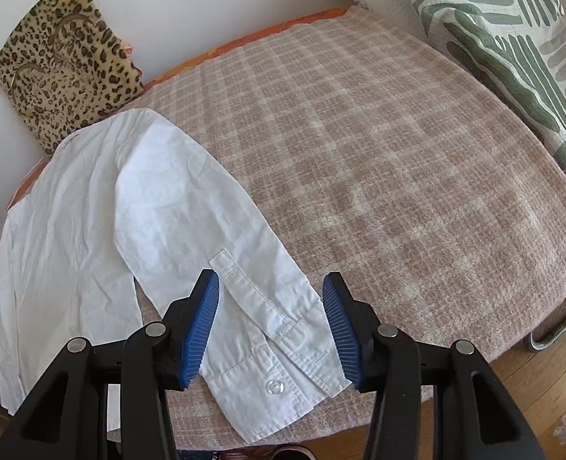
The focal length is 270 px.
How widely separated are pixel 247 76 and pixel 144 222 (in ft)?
0.820

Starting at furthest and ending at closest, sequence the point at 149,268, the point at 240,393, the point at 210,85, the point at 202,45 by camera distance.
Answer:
the point at 202,45, the point at 210,85, the point at 149,268, the point at 240,393

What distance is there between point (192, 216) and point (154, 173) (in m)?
0.108

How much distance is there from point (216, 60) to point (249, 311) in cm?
44.7

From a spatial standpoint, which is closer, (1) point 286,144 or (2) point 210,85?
(1) point 286,144

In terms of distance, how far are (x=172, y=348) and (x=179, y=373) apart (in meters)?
0.010

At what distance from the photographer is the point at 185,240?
25.1 centimetres

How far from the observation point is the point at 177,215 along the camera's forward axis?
0.888 ft

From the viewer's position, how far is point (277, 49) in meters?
0.363

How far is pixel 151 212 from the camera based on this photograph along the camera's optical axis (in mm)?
291

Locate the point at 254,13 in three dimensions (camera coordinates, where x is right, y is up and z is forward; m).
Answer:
(-0.065, 0.547, 0.532)

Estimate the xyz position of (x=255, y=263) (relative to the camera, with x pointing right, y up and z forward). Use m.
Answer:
(-0.021, -0.026, 0.213)

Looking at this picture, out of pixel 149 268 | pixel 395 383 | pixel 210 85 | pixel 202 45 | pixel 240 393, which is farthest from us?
pixel 202 45

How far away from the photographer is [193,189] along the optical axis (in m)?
0.278

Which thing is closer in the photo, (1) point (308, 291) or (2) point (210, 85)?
(1) point (308, 291)

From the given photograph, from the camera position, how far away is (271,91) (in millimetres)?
309

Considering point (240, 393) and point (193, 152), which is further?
point (193, 152)

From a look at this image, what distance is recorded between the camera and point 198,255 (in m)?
0.238

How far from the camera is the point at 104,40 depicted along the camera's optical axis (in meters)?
0.380

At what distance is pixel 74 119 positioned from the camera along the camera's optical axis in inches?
18.23

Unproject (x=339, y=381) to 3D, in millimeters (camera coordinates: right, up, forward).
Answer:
(41, -108, 169)

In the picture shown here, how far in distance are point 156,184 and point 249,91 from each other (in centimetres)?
17.1

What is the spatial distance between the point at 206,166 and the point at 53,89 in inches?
20.42
